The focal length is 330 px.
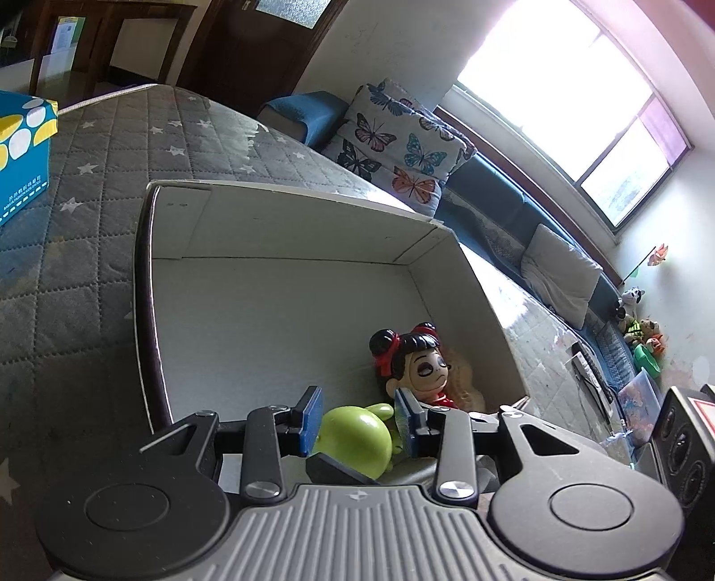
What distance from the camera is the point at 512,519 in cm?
4.7

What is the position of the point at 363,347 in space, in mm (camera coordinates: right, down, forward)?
(2, 24, 265)

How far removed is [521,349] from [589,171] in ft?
9.151

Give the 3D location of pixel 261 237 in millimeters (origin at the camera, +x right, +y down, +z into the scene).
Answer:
(-68, -55, 220)

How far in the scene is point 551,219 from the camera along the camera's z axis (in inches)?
73.14

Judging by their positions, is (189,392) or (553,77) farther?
(553,77)

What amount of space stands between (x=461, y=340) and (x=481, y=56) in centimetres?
265.9

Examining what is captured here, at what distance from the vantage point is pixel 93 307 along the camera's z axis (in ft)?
0.590

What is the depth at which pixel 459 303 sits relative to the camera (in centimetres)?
32.3

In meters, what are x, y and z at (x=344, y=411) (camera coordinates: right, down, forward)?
(-0.009, 0.052, 0.180)

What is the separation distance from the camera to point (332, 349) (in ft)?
0.802

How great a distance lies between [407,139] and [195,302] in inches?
60.36

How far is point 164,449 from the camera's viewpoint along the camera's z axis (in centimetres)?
7.3

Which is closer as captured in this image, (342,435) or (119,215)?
(342,435)

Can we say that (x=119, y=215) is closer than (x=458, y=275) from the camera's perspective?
Yes

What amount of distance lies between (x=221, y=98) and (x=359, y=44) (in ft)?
3.450

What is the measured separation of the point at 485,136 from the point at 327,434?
265.5cm

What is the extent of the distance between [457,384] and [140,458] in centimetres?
24.3

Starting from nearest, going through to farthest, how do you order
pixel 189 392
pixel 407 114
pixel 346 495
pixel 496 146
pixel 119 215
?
pixel 346 495
pixel 189 392
pixel 119 215
pixel 407 114
pixel 496 146

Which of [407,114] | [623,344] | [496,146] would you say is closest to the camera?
[407,114]

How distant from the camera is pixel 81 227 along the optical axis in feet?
0.673

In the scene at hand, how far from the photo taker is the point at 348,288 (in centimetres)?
28.6

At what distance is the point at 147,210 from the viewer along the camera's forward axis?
13.0cm
